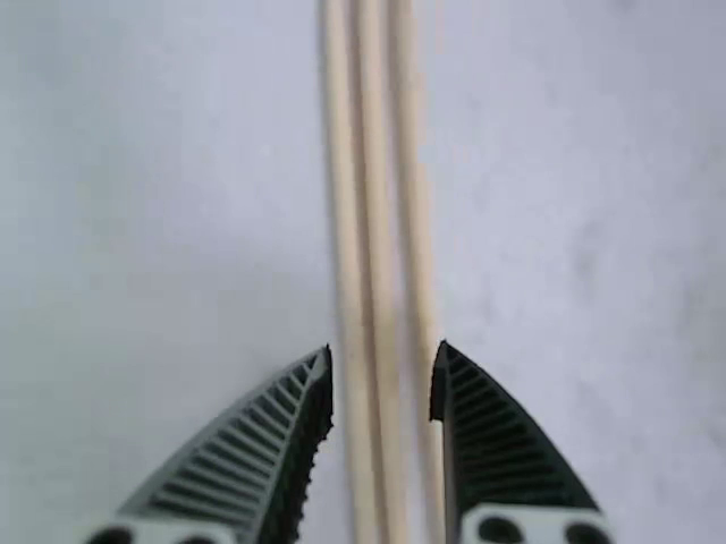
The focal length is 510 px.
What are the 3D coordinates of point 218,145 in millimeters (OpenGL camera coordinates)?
(-39, 35, -149)

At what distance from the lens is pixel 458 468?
0.091 m

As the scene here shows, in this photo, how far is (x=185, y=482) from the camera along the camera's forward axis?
8.9 centimetres

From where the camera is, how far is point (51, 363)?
0.543 feet

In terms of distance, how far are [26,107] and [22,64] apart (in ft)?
0.040

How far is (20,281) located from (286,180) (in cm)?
9.0

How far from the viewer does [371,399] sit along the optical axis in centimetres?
16.0

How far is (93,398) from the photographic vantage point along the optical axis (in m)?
0.167

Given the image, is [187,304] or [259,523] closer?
[259,523]

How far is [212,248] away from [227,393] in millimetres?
46

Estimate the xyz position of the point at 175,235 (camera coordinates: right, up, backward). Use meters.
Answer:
(-0.054, 0.010, -0.155)

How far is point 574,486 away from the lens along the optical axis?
8.6 centimetres

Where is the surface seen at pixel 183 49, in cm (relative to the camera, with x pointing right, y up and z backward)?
(-4.8, 6.2, -14.6)

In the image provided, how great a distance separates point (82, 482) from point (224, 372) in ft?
0.210

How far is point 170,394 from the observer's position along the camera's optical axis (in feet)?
0.539

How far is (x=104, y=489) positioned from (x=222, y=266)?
0.087 metres

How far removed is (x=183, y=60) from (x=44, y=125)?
0.155 feet

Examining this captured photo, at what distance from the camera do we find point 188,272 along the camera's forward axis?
0.157m

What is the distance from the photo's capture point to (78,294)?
161mm

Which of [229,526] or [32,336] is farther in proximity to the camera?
[32,336]

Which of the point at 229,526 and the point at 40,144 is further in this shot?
the point at 40,144
